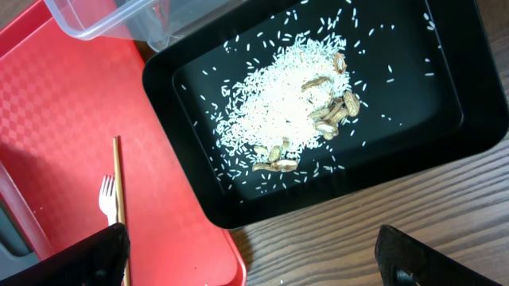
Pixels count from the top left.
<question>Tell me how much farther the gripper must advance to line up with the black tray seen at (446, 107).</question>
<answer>Around 15.4 centimetres forward.</answer>
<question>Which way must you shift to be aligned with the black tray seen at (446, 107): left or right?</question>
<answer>My answer: right.</answer>
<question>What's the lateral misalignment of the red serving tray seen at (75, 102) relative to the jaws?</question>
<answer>22.0 centimetres to the left, more or less.</answer>
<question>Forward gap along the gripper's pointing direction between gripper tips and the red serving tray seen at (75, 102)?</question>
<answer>I'd say 23.4 centimetres.</answer>
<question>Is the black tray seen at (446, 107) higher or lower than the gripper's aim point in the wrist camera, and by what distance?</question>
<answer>Should be 0.3 centimetres up.</answer>
